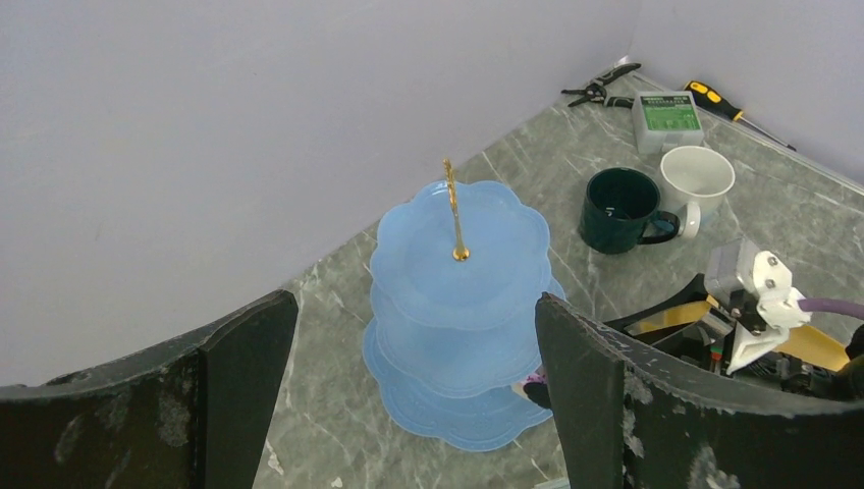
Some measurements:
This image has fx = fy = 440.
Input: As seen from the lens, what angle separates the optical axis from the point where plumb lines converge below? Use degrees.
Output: Around 35°.
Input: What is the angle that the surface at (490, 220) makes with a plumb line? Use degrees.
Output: Around 80°.
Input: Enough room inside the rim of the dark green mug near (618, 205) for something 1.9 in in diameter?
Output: Yes.
